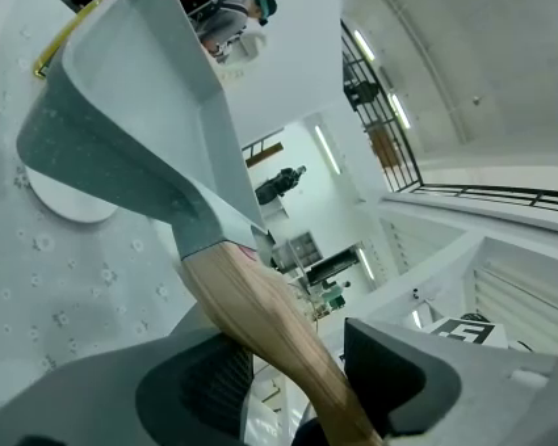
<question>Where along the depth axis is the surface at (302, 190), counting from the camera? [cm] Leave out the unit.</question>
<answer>469.3</answer>
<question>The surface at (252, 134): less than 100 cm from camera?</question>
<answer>no</answer>
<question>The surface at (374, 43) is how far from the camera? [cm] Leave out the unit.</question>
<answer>453.4</answer>
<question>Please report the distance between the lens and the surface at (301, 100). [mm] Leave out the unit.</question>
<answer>1986</answer>
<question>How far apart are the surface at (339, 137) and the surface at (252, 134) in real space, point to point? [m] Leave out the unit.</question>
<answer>2.525</answer>
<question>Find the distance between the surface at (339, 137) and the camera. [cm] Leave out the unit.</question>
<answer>387.2</answer>
